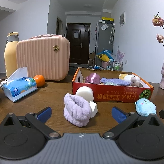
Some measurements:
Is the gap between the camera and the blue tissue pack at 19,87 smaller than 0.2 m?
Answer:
no
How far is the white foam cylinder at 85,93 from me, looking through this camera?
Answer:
0.286 m
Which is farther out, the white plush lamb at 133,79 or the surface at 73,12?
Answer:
the surface at 73,12
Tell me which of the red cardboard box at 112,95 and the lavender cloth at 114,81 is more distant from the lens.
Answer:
the lavender cloth
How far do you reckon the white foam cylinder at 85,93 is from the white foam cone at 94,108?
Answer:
0.059 m
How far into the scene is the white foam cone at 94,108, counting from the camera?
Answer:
0.246 m
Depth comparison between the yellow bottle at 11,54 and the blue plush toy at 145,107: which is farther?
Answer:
the yellow bottle
